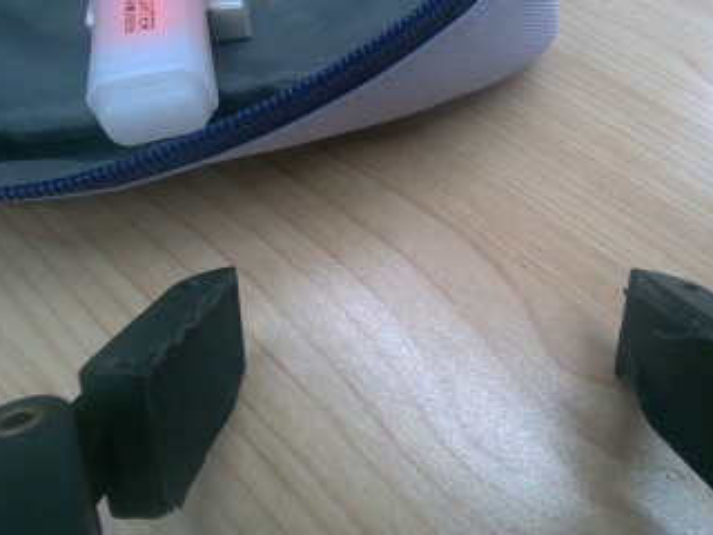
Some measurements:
distance camera point <368, 132>
Answer in a sentence.
=> I'd say 13.4cm.
depth from camera for point <560, 36>
Answer in a sentence.
=> I'd estimate 14.9cm.
Judge whether point <428, 166> lies more than 20cm away from the camera. Write 1 for yes and 0 for no.
=> 0
Give me the range from the camera to point <598, 290>. Answer in a sentence.
=> Its depth is about 10.7cm.
